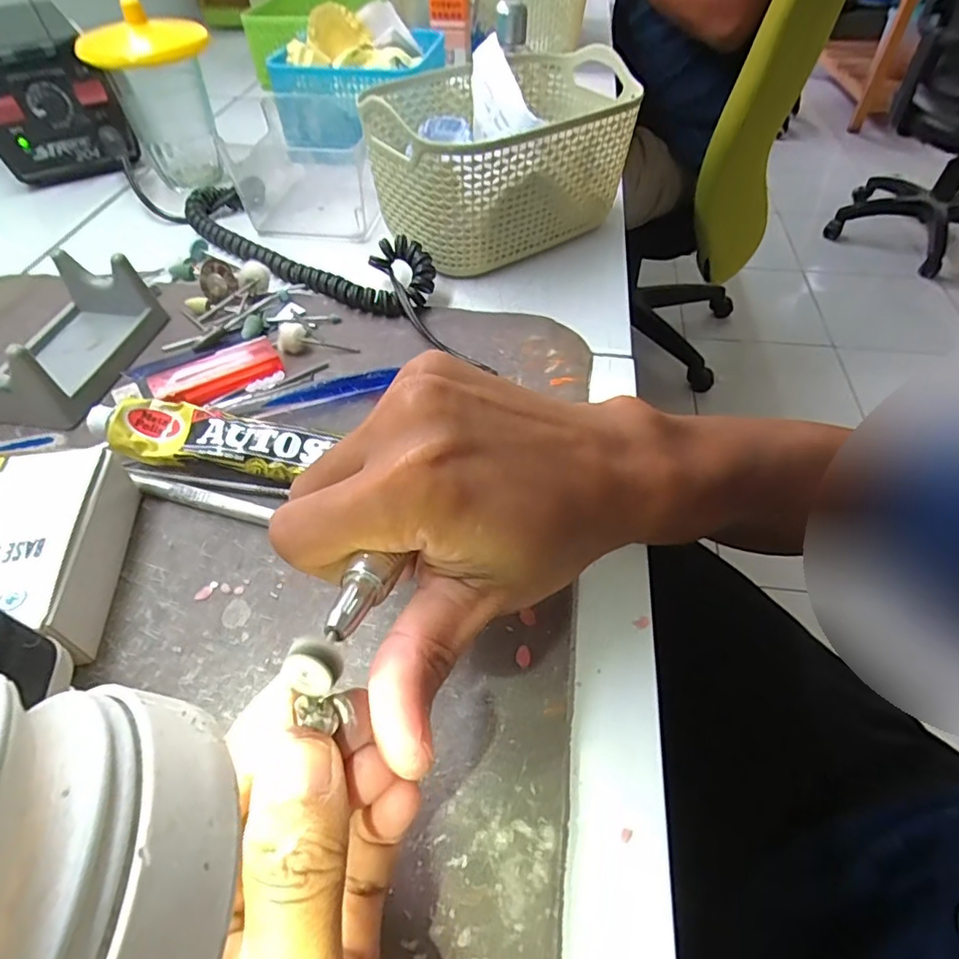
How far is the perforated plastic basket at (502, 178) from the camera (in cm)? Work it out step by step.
Edges: (367, 159), (643, 95)
Real span: about 18.8 cm
Apparent span = sqrt((643 - 367)^2 + (159 - 95)^2) = 283 px
Focal length: about 570 px
Distance from the camera = focal length * real span / apparent span = 570 * 18.8 / 283 = 37.9 cm
